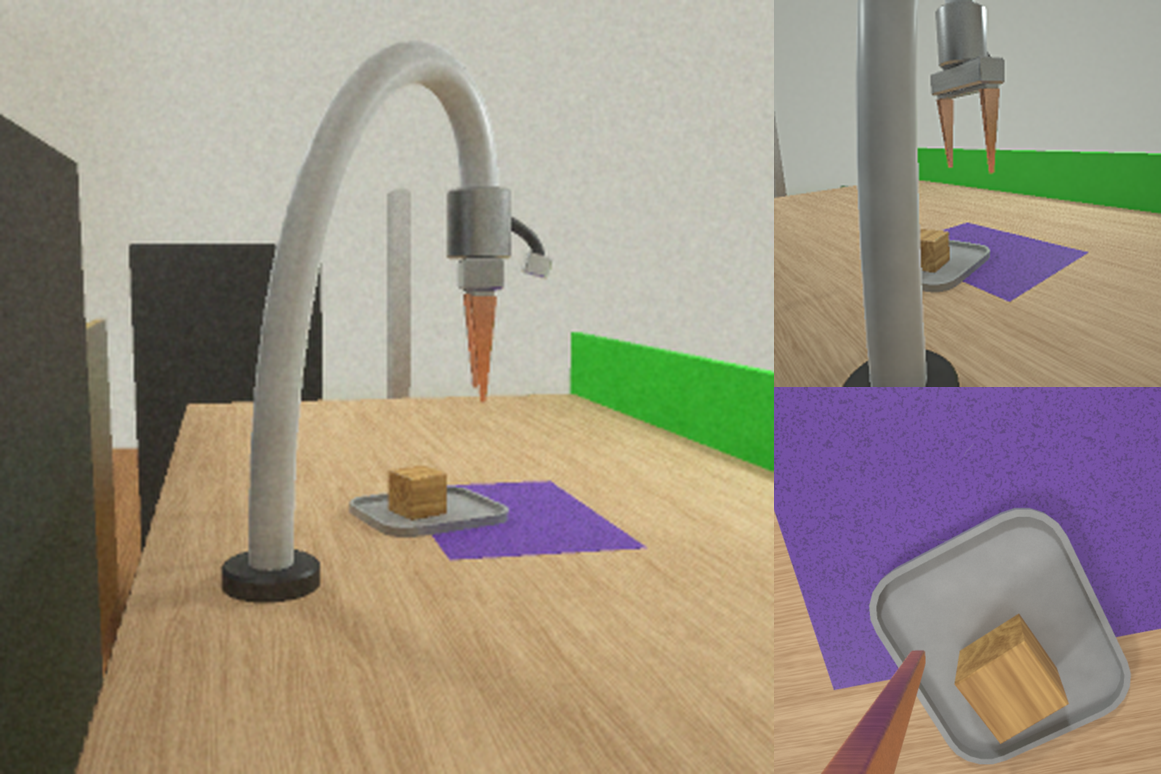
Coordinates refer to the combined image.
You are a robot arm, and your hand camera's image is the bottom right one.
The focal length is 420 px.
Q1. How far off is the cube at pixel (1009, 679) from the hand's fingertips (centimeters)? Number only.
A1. 11.2

